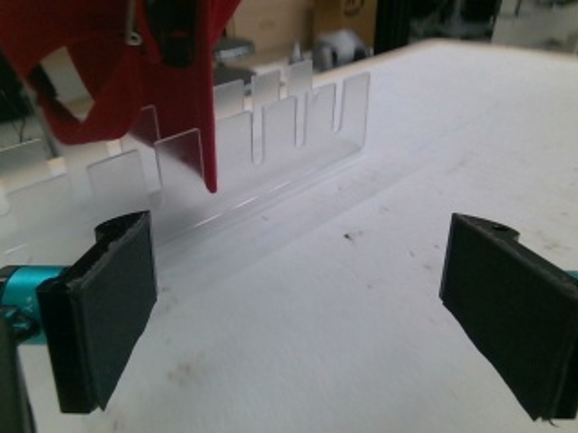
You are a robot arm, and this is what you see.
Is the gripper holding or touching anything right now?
No, its jaws are open with nothing between them.
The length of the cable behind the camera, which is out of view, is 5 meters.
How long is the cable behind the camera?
The cable behind the camera is 5 meters long.
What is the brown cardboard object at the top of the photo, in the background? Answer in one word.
Box
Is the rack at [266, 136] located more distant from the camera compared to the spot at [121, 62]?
yes
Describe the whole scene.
Two black gripper jaws with teal parts behind them are open over a white surface with some small marks on it. A clear, slotted plastic piece stands along the left side, with a red item above and in front of it. The background is blurry and includes a brown cardboard box.
